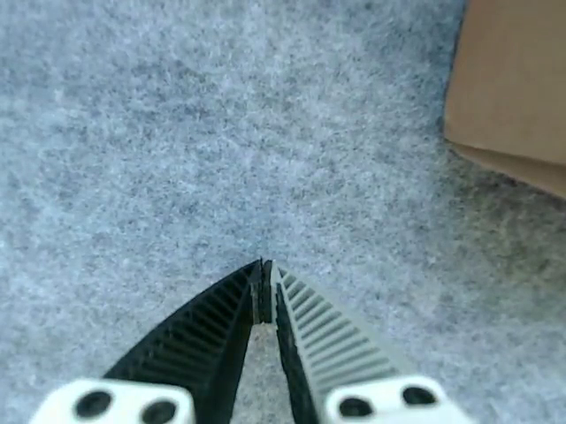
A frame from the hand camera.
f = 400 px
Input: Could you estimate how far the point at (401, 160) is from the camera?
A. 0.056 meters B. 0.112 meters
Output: B. 0.112 meters
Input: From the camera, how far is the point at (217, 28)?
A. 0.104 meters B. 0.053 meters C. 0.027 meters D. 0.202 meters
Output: A. 0.104 meters
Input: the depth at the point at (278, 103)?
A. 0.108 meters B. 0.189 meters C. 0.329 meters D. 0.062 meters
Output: A. 0.108 meters
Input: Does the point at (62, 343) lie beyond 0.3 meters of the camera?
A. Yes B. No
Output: B. No
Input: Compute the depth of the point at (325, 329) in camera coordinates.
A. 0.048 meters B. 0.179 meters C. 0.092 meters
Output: C. 0.092 meters
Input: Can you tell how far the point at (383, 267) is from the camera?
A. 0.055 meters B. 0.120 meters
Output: B. 0.120 meters
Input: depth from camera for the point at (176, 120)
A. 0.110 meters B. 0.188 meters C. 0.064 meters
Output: A. 0.110 meters
